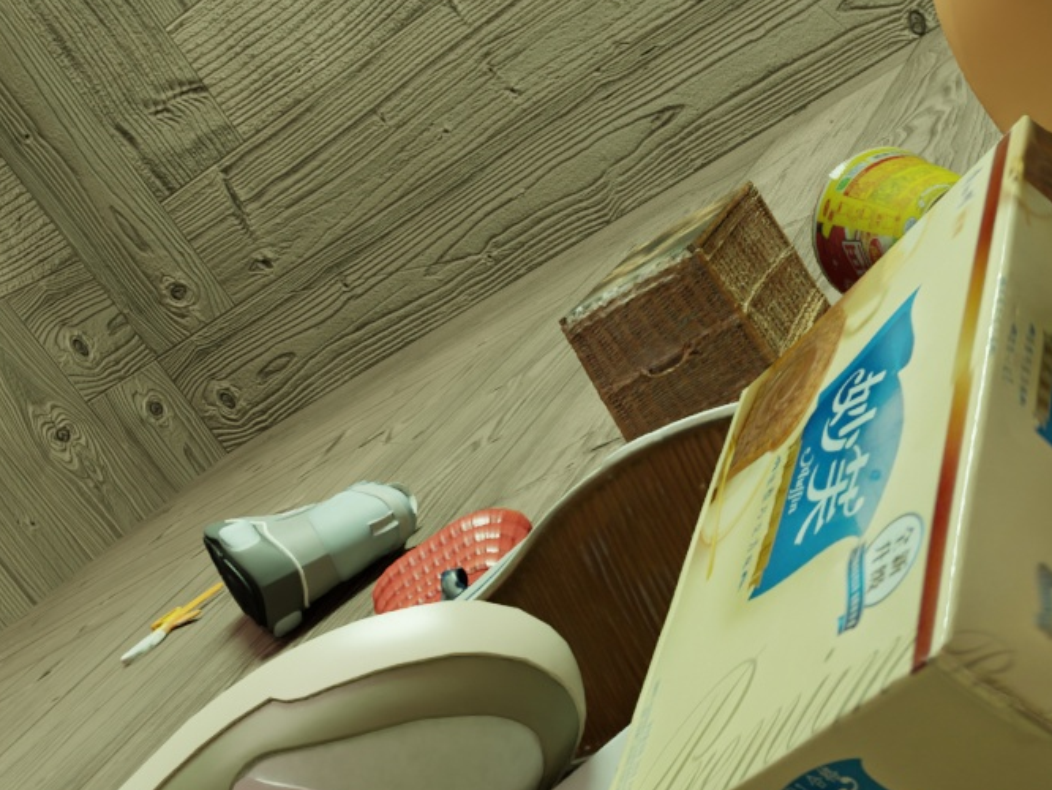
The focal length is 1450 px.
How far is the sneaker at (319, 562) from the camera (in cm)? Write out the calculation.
Edge pixels: (211, 560), (418, 503)
True span across the view ≈ 17.9 cm
Span in pixels = √((418 − 211)² + (560 − 503)²) = 215 px
Distance = focal length × true span ÷ span in pixels = 1450 × 17.9 ÷ 215 = 120.7 cm
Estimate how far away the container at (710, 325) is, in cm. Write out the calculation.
Edge pixels: (593, 386), (798, 253)
True span across the view ≈ 16.2 cm
Span in pixels = √((798 − 593)² + (386 − 253)²) = 244 px
Distance = focal length × true span ÷ span in pixels = 1450 × 16.2 ÷ 244 = 96.3 cm
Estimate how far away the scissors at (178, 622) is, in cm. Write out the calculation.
Edge pixels: (120, 658), (224, 587)
True span across the view ≈ 12.8 cm
Span in pixels = √((224 − 120)² + (658 − 587)²) = 126 px
Distance = focal length × true span ÷ span in pixels = 1450 × 12.8 ÷ 126 = 147.3 cm
